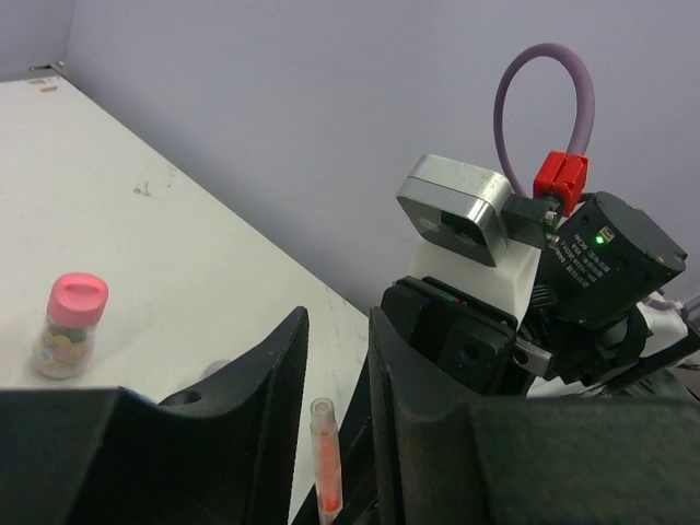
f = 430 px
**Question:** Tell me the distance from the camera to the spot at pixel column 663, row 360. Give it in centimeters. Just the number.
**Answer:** 44.4

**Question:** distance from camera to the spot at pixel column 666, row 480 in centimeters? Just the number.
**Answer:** 2.9

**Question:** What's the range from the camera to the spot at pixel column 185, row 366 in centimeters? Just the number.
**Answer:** 50.4

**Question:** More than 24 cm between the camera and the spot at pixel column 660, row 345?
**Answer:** yes

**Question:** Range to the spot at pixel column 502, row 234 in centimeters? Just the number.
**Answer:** 16.9

